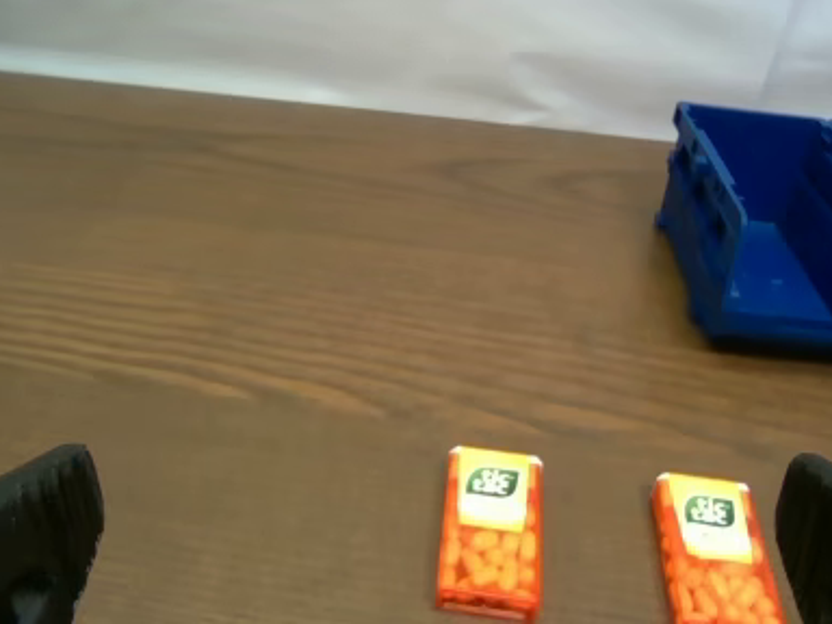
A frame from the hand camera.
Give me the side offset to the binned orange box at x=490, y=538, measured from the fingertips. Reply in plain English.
Taken left-right from the claw, the binned orange box at x=490, y=538 is located 1.7cm to the right.
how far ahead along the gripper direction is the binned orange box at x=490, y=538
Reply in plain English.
To be level with the binned orange box at x=490, y=538, the gripper must still advance 11.2cm.
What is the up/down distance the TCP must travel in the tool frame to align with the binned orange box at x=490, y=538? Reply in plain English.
Relative to where the jaws point in the wrist view, the binned orange box at x=490, y=538 is 14.1cm down.
